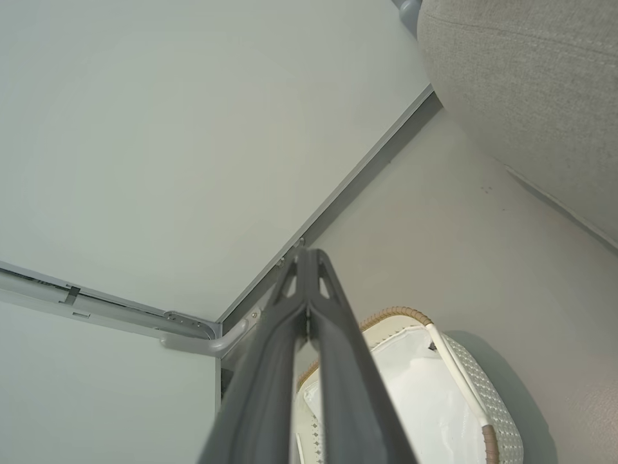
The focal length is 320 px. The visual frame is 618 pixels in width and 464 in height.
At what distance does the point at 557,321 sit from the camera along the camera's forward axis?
1.336 feet

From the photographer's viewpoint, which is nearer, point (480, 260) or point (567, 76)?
point (567, 76)

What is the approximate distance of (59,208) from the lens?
69.4 cm

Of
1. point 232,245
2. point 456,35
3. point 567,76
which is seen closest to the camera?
point 567,76

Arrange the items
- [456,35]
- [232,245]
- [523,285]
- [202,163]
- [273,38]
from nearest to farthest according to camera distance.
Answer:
[456,35]
[523,285]
[273,38]
[202,163]
[232,245]

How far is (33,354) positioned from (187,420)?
0.377 metres

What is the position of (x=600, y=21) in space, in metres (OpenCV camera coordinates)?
(0.169, -0.122, 0.182)

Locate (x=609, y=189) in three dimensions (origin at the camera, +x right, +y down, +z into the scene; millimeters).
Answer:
(211, -30, 219)

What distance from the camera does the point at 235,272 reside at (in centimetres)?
91.6

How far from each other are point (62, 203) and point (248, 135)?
458 mm

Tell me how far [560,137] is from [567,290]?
28.6 cm

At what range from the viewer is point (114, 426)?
613 mm

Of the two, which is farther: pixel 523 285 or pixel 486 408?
pixel 523 285

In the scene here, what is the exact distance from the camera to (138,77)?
1.922 feet

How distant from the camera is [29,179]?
0.636 meters

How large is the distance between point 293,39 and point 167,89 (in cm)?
25.8

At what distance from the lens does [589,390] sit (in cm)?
35.0

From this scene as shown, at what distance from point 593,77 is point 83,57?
27.74 inches

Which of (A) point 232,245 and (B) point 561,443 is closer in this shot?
(B) point 561,443

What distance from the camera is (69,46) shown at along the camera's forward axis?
0.526 meters

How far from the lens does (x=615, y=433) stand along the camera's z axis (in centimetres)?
31.4

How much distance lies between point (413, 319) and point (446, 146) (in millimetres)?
432

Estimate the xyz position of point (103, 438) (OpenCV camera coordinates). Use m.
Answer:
(-0.427, 0.427, 0.584)
